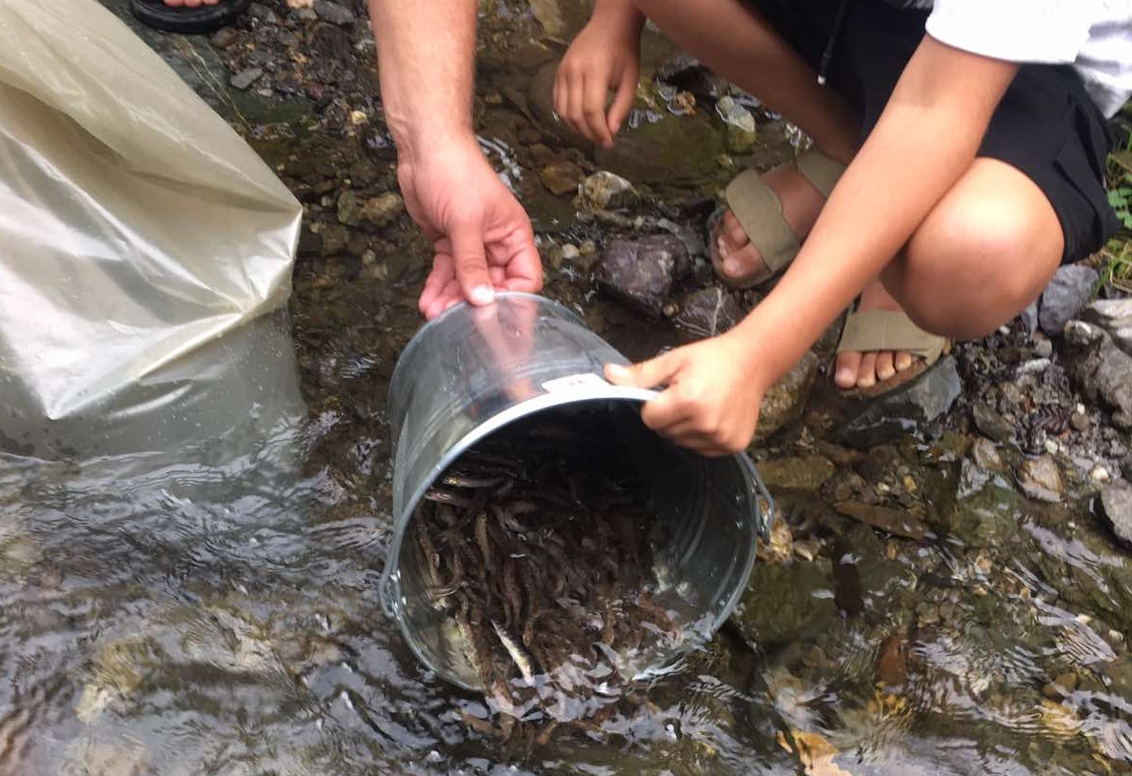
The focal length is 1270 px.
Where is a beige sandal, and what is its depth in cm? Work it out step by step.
Position in the image: (768, 216)
Edge pixels: (719, 278), (821, 152)
Size in the image = √((821 - 719)² + (278 - 152)²) = 162 px
Physical size ≈ 14.6 cm
Depth = focal length · physical size / size in the image = 1270 · 14.6 / 162 = 114.5 cm
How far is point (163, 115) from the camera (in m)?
0.883
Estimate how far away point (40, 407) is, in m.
0.869
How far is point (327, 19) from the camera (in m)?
1.348
